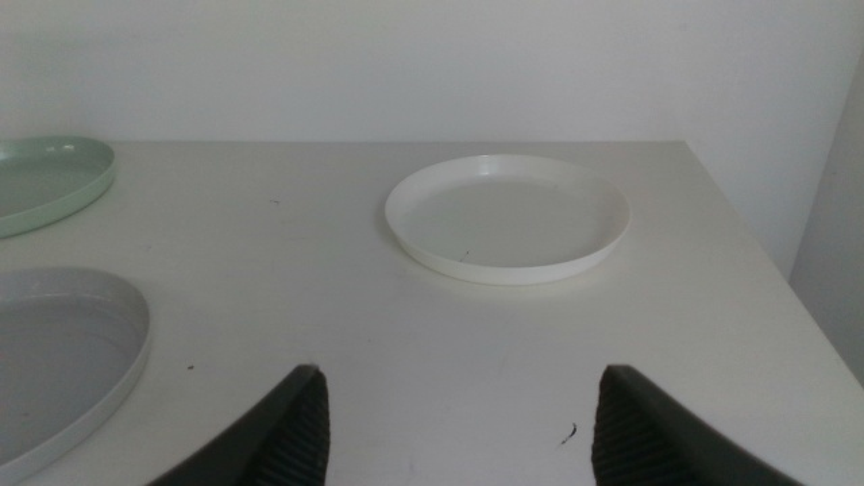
Along the gripper's pointing direction, would the white bowl at x=509, y=215 lie beyond a 50 cm advance?
1) Yes
2) No
Answer:
2)
In the direction the gripper is pointing, how far off is the grey bowl at x=56, y=358?
1) 21.0 cm
2) 9.2 cm
3) 13.9 cm
4) 31.7 cm
Answer:
1)
lateral delta fingertips to the white bowl at x=509, y=215
1) right: 5.4 cm
2) left: 5.4 cm
Answer:
1)
How far must the arm move sideways so the gripper is aligned with the grey bowl at x=56, y=358?
1) right: 22.6 cm
2) left: 22.6 cm
Answer:
2)
